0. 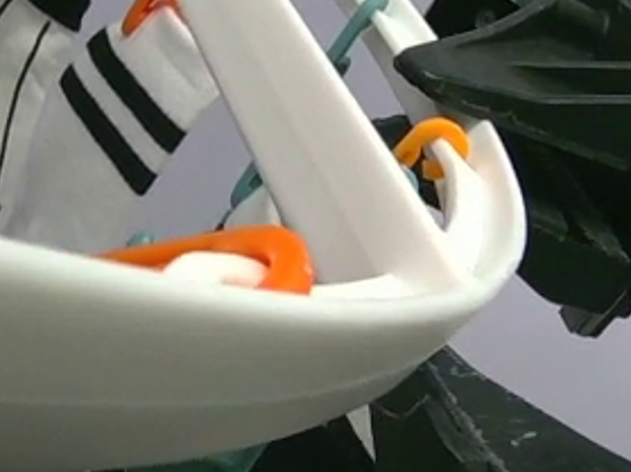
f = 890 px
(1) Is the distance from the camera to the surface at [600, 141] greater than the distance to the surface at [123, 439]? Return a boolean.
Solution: true
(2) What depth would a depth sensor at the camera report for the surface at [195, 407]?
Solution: 7.7 cm
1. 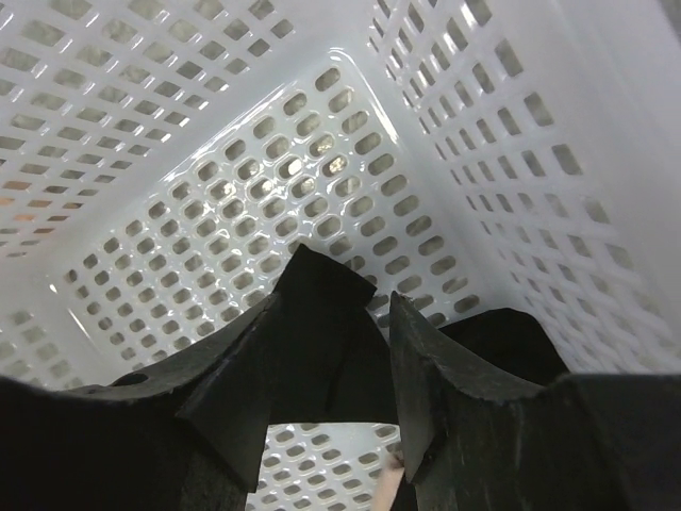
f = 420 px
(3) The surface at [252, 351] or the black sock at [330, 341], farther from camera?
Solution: the black sock at [330, 341]
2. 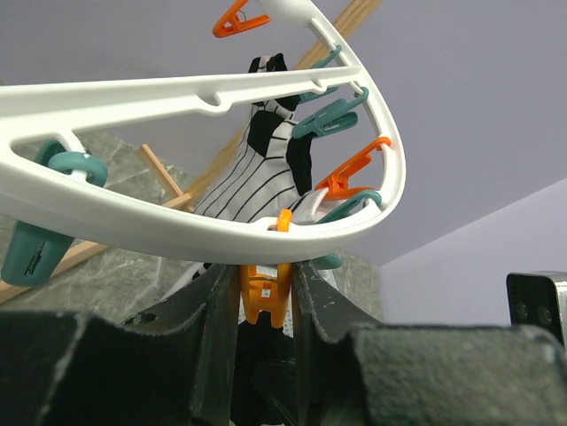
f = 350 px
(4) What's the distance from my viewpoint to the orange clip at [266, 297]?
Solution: 15.3 cm
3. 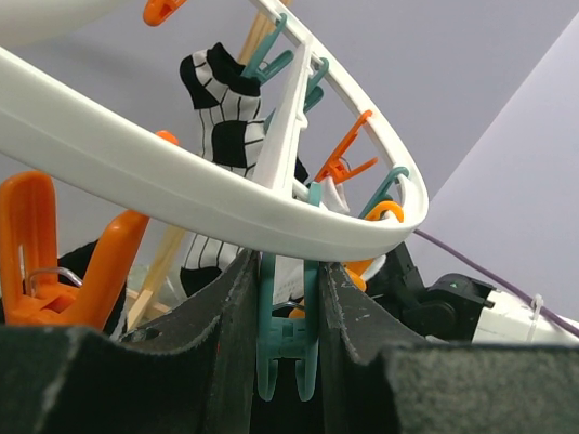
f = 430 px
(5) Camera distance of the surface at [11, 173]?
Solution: 49.2 cm
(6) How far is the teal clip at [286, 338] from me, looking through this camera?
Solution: 14.2 cm
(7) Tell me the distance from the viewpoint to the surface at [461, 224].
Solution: 92.2 cm
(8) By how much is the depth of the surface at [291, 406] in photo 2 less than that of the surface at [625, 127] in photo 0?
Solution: 4.2 cm
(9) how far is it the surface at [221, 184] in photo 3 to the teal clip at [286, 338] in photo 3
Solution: 6.7 cm
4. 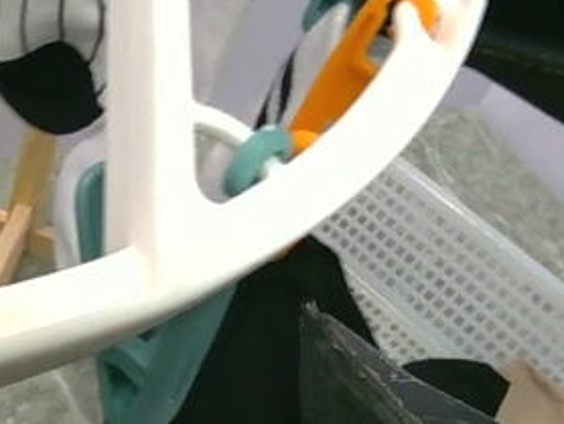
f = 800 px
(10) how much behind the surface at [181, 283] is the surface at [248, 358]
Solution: 12.6 cm
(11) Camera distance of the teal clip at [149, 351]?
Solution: 14.5 cm
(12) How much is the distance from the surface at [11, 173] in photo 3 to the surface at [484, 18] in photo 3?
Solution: 71.7 cm
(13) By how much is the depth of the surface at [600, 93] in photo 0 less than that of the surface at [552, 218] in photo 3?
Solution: 55.5 cm
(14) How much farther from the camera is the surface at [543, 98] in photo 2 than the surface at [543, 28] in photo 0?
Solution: 36.4 cm
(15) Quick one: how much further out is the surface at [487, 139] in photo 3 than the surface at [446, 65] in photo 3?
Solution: 18.7 cm
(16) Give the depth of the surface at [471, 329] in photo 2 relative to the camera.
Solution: 3.8 cm
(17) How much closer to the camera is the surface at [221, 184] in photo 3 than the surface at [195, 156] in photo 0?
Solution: 61.6 cm
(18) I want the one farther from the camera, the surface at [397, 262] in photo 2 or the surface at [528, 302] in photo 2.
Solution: the surface at [397, 262] in photo 2
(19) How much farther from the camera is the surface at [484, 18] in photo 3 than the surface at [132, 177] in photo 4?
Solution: 56.7 cm
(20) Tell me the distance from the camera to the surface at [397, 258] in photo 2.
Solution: 102.7 cm
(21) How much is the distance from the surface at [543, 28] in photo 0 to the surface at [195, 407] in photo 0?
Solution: 18.9 cm
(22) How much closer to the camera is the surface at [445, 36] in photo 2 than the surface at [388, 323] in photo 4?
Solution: 17.2 cm
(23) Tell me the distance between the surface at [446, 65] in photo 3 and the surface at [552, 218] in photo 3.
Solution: 35.7 cm
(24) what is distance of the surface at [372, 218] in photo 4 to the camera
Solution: 69.7 cm
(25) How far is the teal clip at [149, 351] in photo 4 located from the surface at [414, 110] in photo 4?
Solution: 6.4 cm
